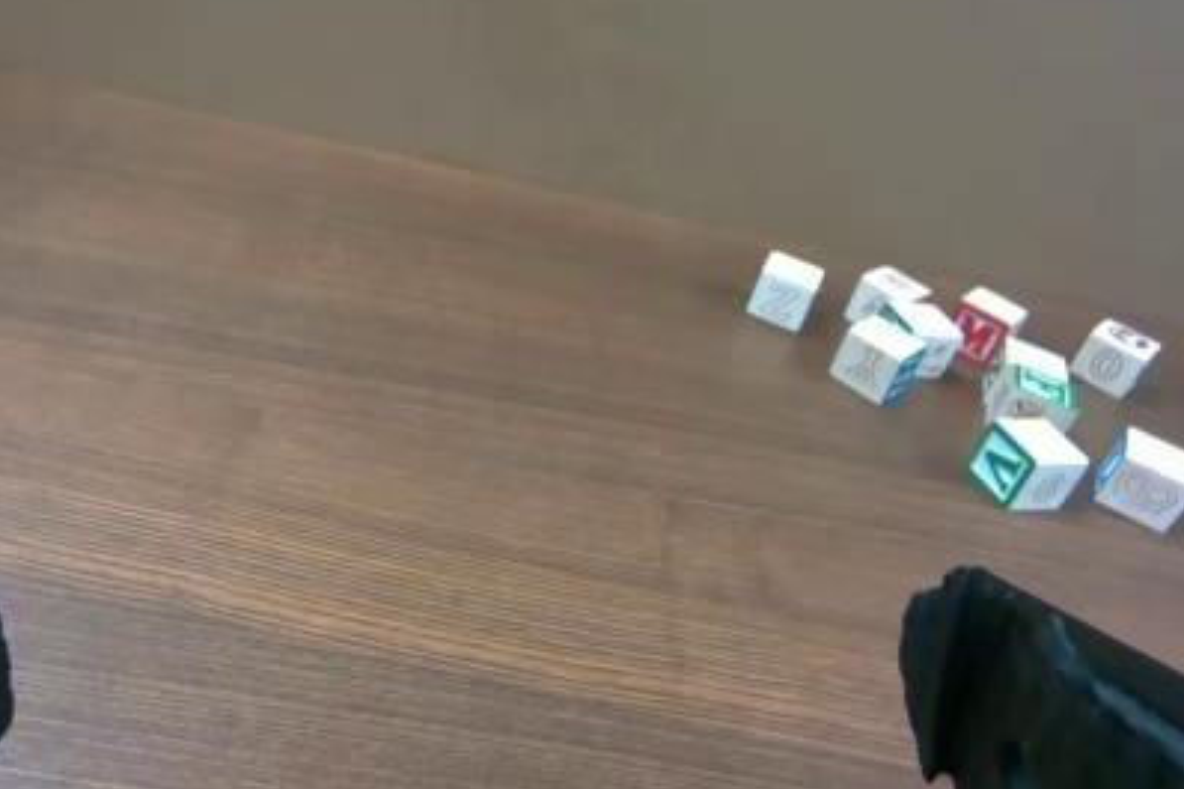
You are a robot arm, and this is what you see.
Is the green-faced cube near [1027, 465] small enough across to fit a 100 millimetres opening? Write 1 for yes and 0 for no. 1
